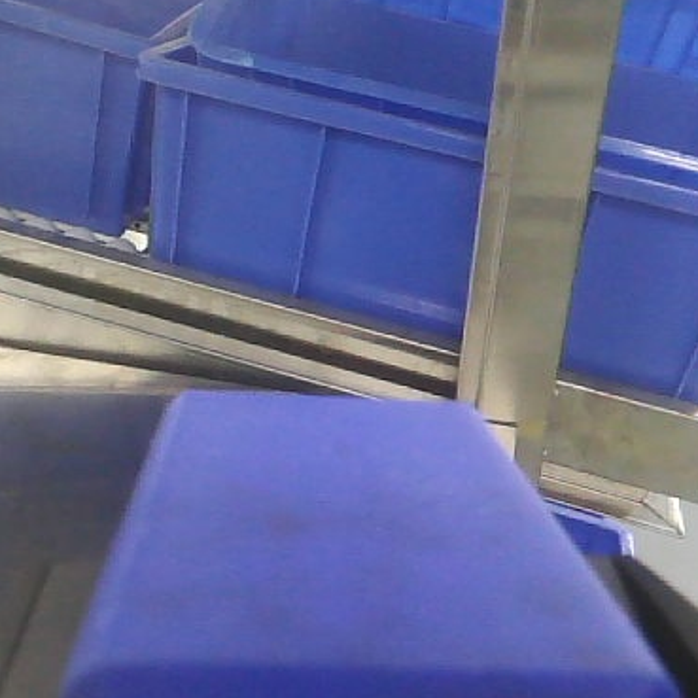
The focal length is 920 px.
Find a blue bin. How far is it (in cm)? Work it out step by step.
Pixel: (350, 644)
Edge pixels: (86, 623), (628, 623)
Apparent size = 628 - 86 = 542 px
Real size ~ 4.4 cm
Distance from the camera = focal length * real size / apparent size = 920 * 4.4 / 542 = 7.5 cm
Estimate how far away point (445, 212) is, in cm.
64.2
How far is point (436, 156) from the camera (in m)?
0.626
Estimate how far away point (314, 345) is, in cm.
68.1
